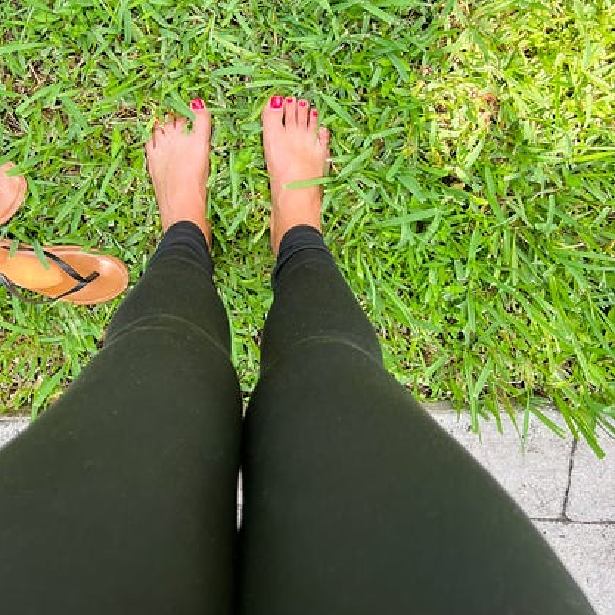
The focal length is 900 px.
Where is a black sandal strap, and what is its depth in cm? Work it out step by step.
Position in the image: (61, 295)
Edge pixels: (6, 289), (99, 273)
Size in pixels = sqrt((99 - 6)^2 + (289 - 273)^2) = 94 px
Actual size ≈ 12.4 cm
Distance = focal length * actual size / size in pixels = 900 * 12.4 / 94 = 118.7 cm
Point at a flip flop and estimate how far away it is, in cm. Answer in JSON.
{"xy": [36, 273], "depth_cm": 119.2}
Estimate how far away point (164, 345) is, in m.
0.893
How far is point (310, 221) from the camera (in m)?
1.161
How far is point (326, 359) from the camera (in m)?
0.882
